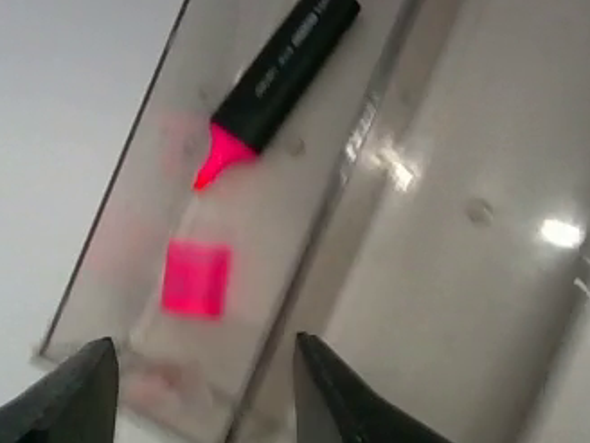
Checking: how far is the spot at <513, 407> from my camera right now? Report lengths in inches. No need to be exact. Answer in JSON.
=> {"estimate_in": 10}
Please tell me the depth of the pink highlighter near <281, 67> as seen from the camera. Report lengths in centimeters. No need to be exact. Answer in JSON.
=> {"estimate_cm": 29}
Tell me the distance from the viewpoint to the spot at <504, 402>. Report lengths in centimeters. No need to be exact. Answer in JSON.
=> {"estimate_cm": 26}
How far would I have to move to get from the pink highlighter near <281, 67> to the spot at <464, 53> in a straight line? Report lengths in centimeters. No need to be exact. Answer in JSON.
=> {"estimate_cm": 7}
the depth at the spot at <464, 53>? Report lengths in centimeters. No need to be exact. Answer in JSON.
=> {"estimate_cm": 29}
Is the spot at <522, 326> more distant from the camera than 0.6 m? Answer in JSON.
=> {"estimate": false}
